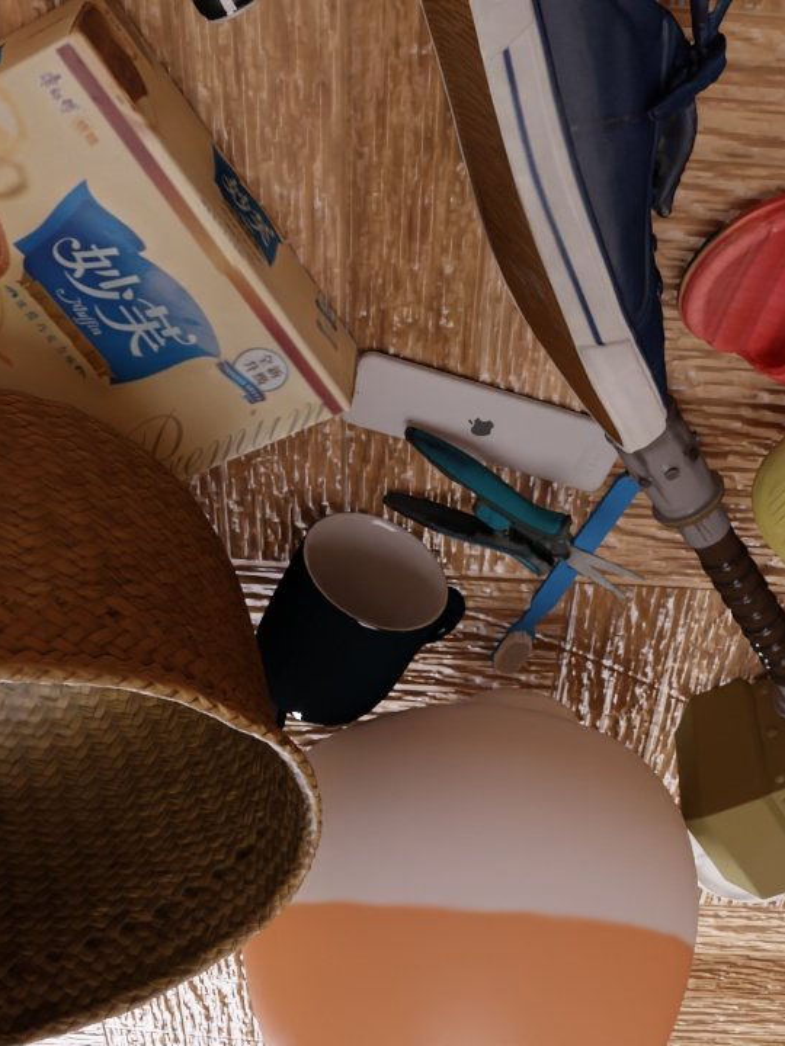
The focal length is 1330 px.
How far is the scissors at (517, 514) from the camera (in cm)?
70.3
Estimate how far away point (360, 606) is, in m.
0.71
